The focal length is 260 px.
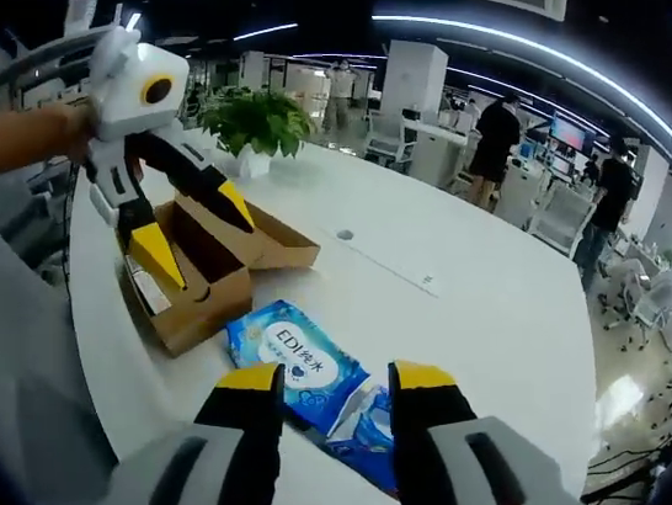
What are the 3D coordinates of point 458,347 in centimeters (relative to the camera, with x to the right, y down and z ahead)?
(20.2, 15.7, 37.2)

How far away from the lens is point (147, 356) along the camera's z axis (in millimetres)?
280

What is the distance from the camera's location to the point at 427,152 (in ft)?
9.104

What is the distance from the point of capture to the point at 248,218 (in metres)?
0.212

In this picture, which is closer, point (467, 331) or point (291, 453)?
point (291, 453)

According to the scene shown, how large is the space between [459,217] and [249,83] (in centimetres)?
673.5

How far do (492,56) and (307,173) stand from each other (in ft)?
17.780

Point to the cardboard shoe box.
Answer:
[216,274]

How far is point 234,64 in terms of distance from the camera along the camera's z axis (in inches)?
199.72

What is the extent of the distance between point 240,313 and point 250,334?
2.56 inches

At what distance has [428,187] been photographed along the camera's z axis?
977 millimetres

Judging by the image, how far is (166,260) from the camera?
0.136m

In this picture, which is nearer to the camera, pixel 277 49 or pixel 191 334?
pixel 191 334

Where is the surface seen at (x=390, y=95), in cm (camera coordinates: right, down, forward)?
(119.9, -340.9, 480.9)

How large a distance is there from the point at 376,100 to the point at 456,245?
19.118 ft

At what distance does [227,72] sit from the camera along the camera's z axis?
509.2 centimetres

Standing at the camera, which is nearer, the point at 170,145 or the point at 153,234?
the point at 153,234

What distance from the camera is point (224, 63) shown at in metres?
4.925
